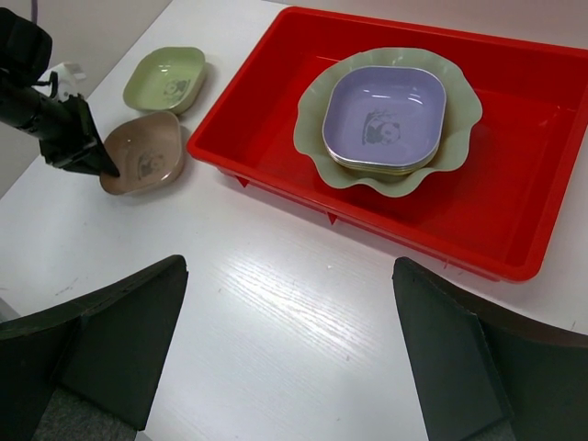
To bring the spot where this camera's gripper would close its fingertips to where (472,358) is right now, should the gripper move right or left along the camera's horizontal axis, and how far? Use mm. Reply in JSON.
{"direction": "right", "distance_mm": 44}

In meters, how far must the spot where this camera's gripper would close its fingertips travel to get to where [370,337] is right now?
0.293

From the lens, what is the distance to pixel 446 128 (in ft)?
1.417

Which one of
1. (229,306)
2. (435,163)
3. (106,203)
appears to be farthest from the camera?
(106,203)

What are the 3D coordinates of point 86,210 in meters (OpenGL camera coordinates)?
(-0.353, 0.012, -0.587)

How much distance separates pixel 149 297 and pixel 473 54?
0.498m

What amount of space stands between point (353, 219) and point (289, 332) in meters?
0.156

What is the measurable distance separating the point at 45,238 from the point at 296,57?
508 millimetres

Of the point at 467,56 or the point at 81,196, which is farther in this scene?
the point at 81,196

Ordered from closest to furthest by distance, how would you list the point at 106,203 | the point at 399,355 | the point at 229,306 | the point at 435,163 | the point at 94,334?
the point at 94,334
the point at 399,355
the point at 435,163
the point at 229,306
the point at 106,203

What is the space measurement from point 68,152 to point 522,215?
1.951 ft

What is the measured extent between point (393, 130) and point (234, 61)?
349mm

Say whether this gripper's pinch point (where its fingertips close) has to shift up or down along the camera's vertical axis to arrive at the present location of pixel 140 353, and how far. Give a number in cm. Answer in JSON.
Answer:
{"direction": "down", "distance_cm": 2.2}

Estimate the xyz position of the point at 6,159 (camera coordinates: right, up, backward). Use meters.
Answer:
(-0.530, 0.105, -0.640)

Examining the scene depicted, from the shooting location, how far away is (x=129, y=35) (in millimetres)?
739

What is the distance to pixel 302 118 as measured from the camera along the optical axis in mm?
470

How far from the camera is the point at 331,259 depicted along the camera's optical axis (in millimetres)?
454

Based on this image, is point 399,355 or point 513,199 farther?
point 513,199

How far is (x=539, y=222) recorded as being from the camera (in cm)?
33.9

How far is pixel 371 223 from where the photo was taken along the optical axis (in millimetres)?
381

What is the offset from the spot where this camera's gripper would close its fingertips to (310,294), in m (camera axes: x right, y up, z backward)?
(0.016, -0.075, -0.293)

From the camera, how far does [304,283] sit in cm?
45.0

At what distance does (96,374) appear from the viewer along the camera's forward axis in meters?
0.086

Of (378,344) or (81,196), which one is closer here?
(378,344)

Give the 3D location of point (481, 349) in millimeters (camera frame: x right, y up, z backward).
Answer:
(38, -27, -75)

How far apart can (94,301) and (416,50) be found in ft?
1.616

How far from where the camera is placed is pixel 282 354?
42.0cm
